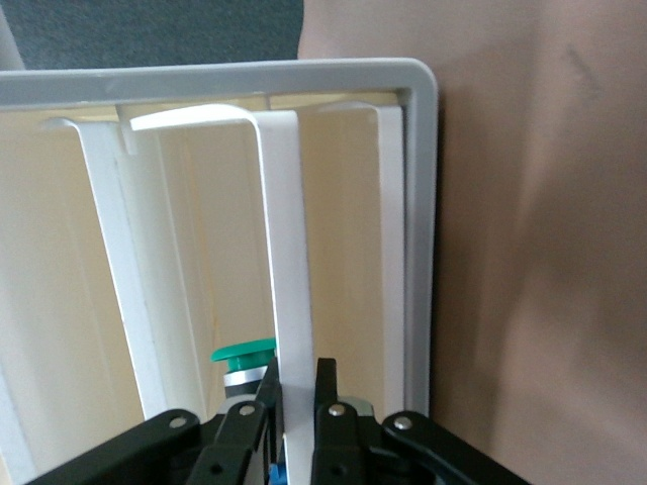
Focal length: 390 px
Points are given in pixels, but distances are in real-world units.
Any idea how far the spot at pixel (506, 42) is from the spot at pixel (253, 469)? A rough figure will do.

About 0.16 m

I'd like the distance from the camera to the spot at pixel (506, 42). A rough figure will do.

About 0.14 m

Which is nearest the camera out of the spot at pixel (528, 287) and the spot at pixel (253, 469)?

The spot at pixel (253, 469)

